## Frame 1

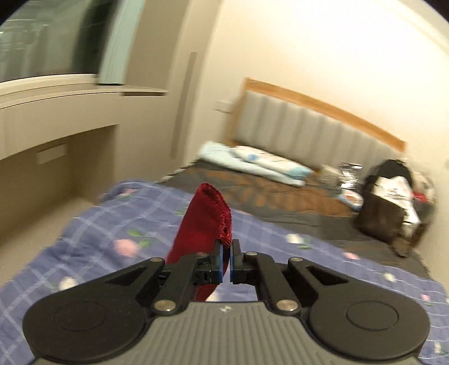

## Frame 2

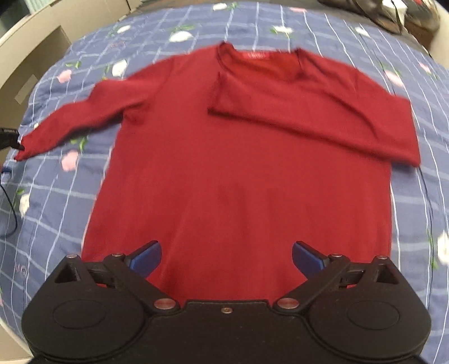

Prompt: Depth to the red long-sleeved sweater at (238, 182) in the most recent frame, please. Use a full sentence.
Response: As far as I can tell, the red long-sleeved sweater at (238, 182) in the most recent frame is 23.9 cm from the camera.

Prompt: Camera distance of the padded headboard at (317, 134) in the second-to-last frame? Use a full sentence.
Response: The padded headboard at (317, 134) in the second-to-last frame has a depth from the camera of 146.0 cm.

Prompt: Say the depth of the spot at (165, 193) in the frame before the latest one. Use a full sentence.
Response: Measured from the camera, the spot at (165, 193) in the frame before the latest one is 64.2 cm away.

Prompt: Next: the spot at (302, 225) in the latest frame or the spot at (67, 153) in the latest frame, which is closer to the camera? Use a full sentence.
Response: Of the spot at (302, 225) in the latest frame and the spot at (67, 153) in the latest frame, the one in front from the camera's view is the spot at (302, 225) in the latest frame.

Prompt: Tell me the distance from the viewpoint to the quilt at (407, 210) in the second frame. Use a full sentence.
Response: The range from the camera to the quilt at (407, 210) in the second frame is 21.2 cm.

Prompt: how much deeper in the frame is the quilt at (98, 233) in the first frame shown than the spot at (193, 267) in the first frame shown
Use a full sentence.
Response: From the camera, the quilt at (98, 233) in the first frame shown is more distant than the spot at (193, 267) in the first frame shown by 31.5 cm.

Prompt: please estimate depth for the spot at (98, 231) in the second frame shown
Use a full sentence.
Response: As far as I can tell, the spot at (98, 231) in the second frame shown is 23.4 cm from the camera.

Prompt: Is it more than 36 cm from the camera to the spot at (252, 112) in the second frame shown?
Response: nope

